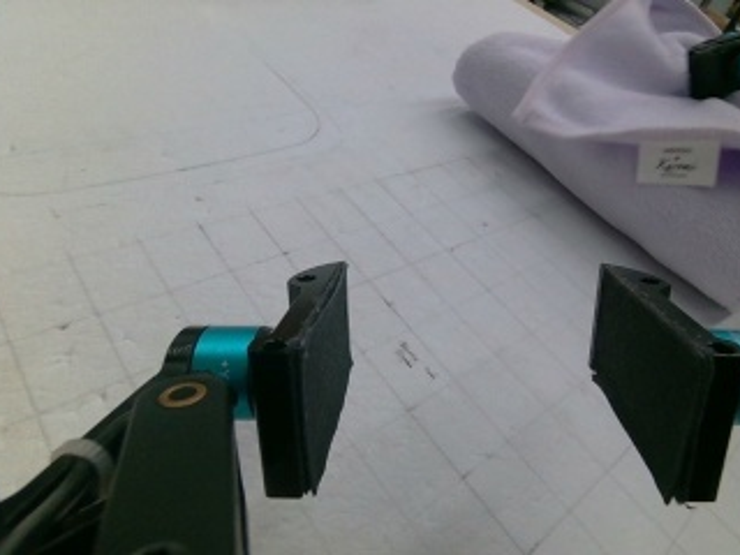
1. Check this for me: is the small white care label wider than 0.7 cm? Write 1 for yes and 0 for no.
1
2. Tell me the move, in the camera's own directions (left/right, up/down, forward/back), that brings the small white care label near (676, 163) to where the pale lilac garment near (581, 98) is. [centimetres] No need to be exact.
Left 3 cm; up 4 cm; forward 3 cm.
